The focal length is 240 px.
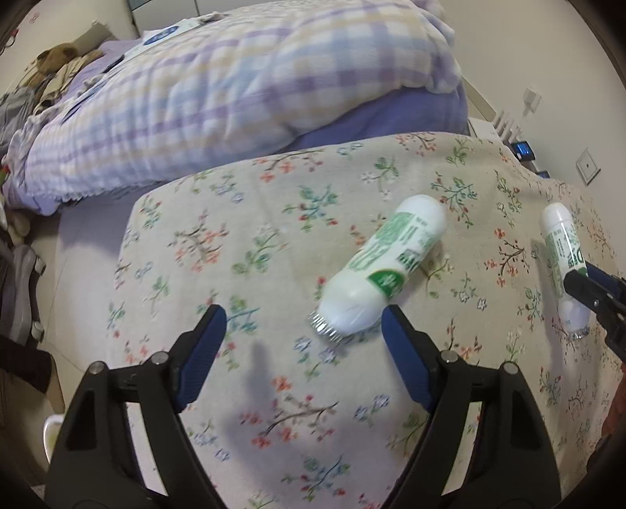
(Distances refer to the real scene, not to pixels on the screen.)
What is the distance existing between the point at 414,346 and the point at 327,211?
12.6cm

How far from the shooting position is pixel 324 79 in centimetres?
17.9

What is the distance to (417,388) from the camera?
70mm

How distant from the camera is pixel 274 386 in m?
0.132

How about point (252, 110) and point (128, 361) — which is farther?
point (252, 110)

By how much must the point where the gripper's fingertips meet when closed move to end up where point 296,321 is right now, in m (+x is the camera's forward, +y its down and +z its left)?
(0.020, 0.013, 0.004)

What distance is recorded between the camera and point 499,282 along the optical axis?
0.145 meters

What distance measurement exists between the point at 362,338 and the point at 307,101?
0.208 meters

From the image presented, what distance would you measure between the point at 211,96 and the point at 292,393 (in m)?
0.301

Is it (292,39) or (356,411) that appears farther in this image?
(292,39)

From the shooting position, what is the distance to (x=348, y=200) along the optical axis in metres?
0.186

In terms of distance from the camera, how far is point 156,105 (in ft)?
0.790

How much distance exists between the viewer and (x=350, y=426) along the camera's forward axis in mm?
116

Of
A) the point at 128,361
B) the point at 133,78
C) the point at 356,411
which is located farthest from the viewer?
the point at 133,78

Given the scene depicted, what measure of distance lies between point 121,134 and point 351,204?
36.3 centimetres

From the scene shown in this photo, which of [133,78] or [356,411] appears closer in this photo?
[356,411]

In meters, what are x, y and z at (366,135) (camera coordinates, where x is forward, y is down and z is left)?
(0.260, -0.133, -0.075)

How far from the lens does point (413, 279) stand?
6.14 inches

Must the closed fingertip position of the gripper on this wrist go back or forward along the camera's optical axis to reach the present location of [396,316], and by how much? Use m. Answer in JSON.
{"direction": "back", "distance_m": 0.030}

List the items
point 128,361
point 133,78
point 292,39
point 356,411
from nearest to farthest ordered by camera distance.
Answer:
point 356,411, point 128,361, point 292,39, point 133,78

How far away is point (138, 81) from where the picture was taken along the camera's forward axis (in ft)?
0.755

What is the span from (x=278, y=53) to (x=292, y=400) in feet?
0.965

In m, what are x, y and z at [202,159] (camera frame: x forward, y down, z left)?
(0.277, -0.113, 0.131)

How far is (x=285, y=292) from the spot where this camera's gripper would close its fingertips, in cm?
3.2

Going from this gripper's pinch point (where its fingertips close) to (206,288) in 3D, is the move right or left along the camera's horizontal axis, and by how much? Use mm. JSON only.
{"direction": "left", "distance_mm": 71}

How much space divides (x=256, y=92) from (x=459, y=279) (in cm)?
24.5

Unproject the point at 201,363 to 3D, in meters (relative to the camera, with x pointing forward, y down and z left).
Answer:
(0.083, 0.047, 0.041)
